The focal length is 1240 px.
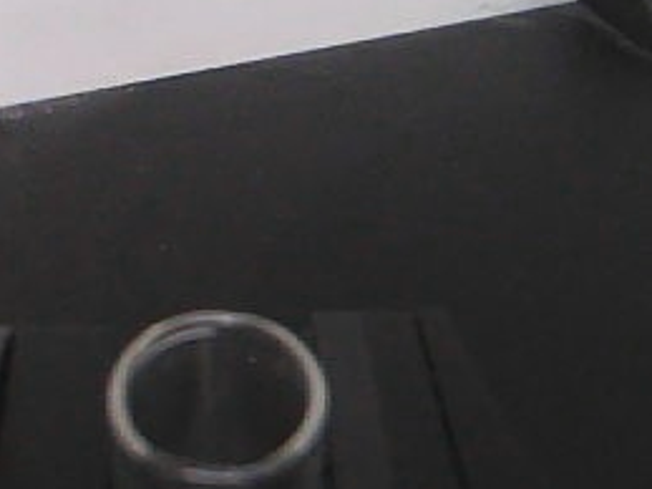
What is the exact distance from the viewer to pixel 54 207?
2.249ft

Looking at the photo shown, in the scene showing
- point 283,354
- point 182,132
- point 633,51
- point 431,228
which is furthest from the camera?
point 633,51

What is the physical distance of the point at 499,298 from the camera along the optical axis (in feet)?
2.060

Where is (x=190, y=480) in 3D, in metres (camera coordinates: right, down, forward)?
(-0.010, 0.016, 0.088)

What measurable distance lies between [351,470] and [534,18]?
804 mm

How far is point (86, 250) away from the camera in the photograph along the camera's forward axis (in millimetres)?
654

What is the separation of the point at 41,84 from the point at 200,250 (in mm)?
197

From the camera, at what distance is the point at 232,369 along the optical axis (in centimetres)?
9.8

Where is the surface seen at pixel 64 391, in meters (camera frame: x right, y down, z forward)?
(-0.022, 0.012, 0.103)

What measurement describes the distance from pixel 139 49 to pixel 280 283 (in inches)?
9.10

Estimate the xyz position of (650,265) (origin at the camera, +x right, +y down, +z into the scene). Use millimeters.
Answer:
(162, 9, 652)

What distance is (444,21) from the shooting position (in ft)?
2.825

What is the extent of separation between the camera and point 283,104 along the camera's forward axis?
775 mm

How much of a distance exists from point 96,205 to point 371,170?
158mm

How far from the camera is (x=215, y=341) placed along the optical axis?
9.8 centimetres

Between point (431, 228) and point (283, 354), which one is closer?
point (283, 354)

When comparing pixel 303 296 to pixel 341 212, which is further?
pixel 341 212

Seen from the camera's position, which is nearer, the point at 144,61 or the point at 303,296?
the point at 303,296

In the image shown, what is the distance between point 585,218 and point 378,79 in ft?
0.595

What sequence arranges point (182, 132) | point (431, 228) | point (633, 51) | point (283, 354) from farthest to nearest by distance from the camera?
point (633, 51), point (182, 132), point (431, 228), point (283, 354)

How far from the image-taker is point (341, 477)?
9.5 cm

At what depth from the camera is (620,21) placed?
2.783 ft
